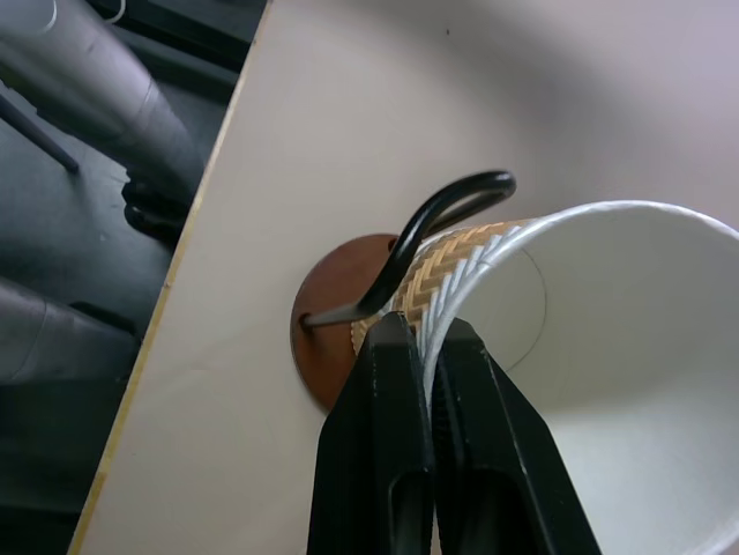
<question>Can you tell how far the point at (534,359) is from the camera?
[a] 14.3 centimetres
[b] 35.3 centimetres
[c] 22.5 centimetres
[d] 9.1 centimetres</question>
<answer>a</answer>
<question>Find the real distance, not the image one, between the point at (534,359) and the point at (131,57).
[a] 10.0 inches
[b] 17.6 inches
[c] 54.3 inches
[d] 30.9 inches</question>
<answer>b</answer>
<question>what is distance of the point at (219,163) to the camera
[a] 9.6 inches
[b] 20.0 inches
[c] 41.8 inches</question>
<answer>a</answer>
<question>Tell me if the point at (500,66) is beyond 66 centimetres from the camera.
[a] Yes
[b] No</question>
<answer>b</answer>
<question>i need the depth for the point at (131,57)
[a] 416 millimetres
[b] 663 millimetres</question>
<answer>a</answer>
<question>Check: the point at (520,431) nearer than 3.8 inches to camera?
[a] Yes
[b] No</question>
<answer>a</answer>
